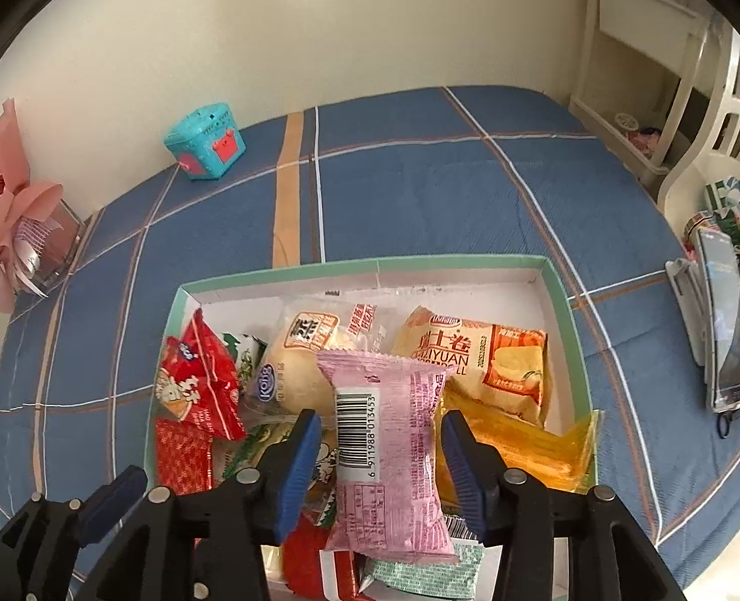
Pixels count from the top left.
Input: What's the distance between the orange roll-cake pack seen at [495, 362] and the pink pack seen at [393, 454]? Measure in centimetres.
Output: 7.4cm
Input: What distance separates the orange roll-cake pack seen at [495, 362] from the camera? Measure in centimetres.
Output: 15.2cm
Input: What's the depth of the teal toy chest seen at [205, 144] in this frame? Measure in centimetres.
Output: 31.1cm
